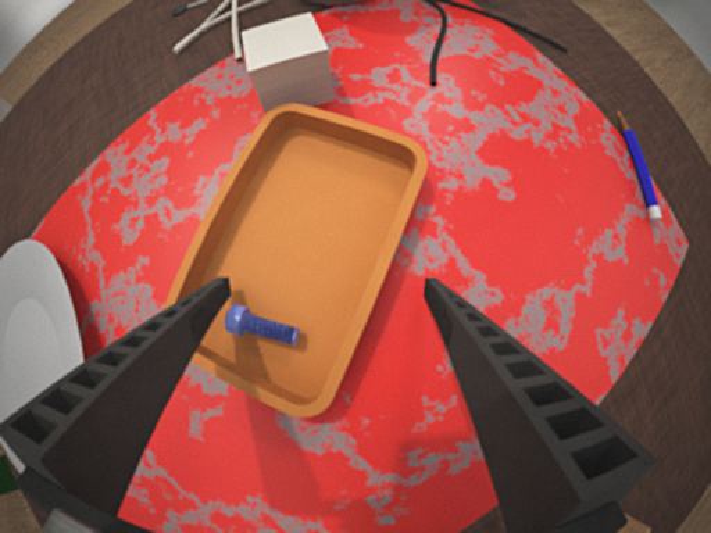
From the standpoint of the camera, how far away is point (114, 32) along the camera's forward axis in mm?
192

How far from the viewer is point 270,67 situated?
11.7cm

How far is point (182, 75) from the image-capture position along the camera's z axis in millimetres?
165

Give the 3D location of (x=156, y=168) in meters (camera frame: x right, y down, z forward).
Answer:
(-0.117, -0.057, 0.148)

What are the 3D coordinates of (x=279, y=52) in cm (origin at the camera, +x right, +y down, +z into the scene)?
(-3.5, -10.0, 11.7)

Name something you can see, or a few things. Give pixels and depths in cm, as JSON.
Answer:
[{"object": "pencil", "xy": [640, 171], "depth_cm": 13.8}, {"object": "tray", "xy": [302, 249], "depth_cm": 13.4}, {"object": "cube", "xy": [289, 63], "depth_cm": 11.8}, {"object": "key", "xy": [186, 7], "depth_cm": 18.5}, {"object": "plate", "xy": [34, 328], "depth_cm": 12.5}, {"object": "bolt", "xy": [257, 325], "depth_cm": 11.8}]

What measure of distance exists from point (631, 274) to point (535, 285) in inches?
3.04

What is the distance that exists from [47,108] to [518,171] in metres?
0.42

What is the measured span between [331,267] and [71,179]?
0.21 meters

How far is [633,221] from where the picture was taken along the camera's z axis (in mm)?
138

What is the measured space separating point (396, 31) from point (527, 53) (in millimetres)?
100

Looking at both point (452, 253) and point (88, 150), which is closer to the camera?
point (452, 253)

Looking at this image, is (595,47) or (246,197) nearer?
(246,197)

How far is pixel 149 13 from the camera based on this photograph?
19.3 cm

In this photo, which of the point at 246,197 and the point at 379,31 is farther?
the point at 379,31

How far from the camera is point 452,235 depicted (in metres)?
0.14

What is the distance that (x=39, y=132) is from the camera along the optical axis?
0.17 m

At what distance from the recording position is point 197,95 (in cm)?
15.9
